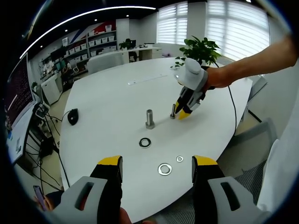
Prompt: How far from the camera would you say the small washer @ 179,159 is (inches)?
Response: 9.9 in, roughly.

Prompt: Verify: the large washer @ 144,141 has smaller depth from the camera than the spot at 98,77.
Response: Yes.

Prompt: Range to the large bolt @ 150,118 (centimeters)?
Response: Roughly 30.7 cm.

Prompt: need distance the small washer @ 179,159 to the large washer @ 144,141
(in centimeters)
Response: roughly 11.6 cm

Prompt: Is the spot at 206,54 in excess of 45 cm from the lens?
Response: Yes.

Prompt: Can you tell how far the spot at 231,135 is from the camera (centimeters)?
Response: The depth is 29.7 cm.

